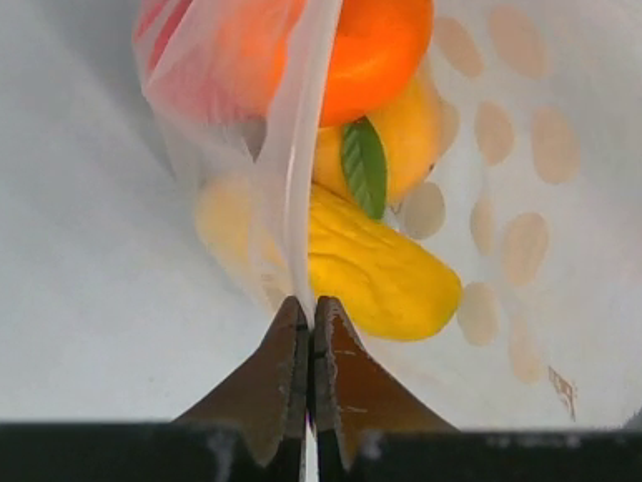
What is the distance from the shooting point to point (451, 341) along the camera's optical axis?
0.39 m

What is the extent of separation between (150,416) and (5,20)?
0.22m

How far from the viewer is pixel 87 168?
1.097 ft

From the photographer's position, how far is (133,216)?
0.34m

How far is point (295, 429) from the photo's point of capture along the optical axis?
0.255 feet

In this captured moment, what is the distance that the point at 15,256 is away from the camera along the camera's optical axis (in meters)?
0.34

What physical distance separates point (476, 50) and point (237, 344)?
0.21 m

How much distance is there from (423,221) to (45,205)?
8.02 inches

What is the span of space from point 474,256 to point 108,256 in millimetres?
208

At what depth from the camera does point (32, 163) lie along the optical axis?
0.33 metres

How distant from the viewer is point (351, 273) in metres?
0.31

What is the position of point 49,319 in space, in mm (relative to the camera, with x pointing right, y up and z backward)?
(-145, -42, -346)

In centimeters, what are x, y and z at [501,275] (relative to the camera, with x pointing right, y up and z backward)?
(11.0, -2.1, -39.4)

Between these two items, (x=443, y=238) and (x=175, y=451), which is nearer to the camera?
(x=175, y=451)

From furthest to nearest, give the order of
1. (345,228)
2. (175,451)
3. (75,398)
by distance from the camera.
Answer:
(75,398)
(345,228)
(175,451)

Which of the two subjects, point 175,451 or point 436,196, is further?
point 436,196

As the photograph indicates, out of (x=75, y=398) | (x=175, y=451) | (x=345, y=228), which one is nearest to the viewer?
(x=175, y=451)

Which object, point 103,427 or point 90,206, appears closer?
point 103,427

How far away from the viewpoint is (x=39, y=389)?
1.158ft

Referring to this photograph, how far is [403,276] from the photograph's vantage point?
1.024 feet

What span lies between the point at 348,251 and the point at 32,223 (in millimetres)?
165

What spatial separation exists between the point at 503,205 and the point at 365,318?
0.417 feet

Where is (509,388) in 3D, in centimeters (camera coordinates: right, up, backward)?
(11.9, -9.2, -40.6)
